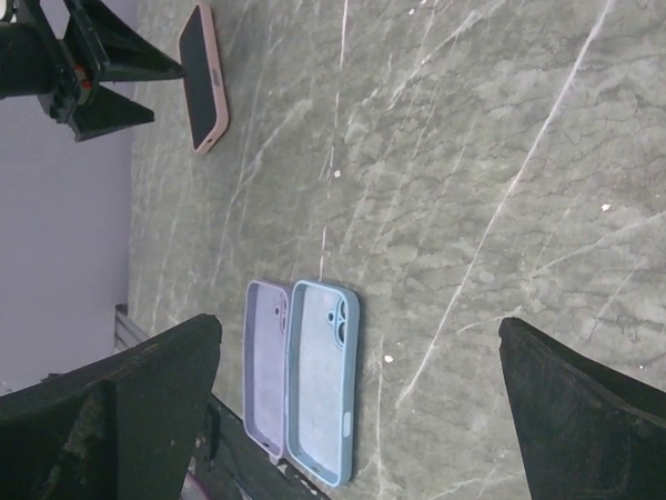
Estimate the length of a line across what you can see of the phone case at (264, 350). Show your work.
True span: about 15.5 cm
Endpoints: (262, 446), (267, 282)
Apparent span = sqrt((267 - 262)^2 + (446 - 282)^2) = 164 px
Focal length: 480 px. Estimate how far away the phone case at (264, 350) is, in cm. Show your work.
Distance = focal length * true span / apparent span = 480 * 15.5 / 164 = 45.4 cm
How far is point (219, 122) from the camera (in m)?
0.495
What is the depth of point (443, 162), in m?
0.291
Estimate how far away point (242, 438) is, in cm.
48.7
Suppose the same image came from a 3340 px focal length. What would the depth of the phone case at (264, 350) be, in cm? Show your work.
Distance = focal length * true span / apparent span = 3340 * 15.5 / 164 = 315.7 cm
